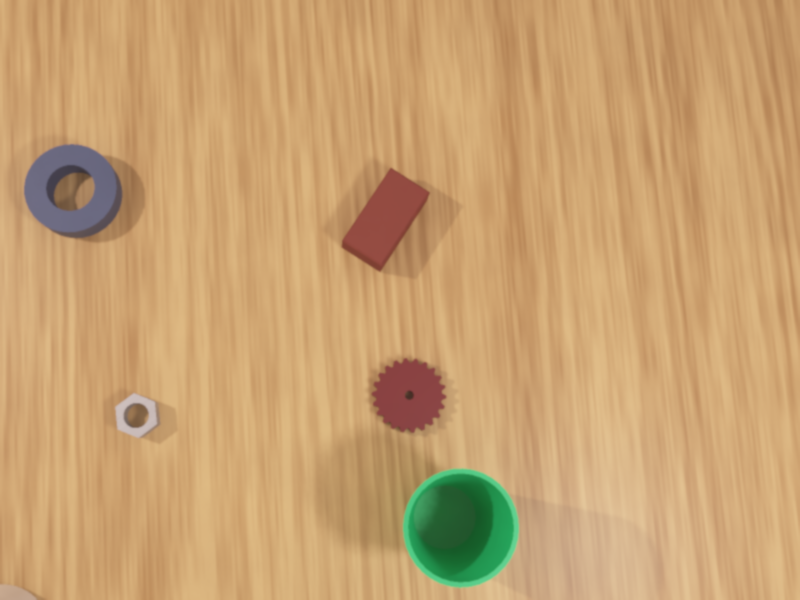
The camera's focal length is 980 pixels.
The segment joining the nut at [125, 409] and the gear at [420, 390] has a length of 7.7 inches.
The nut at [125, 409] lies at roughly 25.6 inches from the camera.
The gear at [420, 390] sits 26.3 inches from the camera.
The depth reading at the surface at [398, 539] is 26.0 inches.
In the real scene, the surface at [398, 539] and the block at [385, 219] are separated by 8.5 inches, point to point.
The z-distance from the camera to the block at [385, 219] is 26.3 inches.
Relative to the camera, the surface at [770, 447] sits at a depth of 27.0 inches.
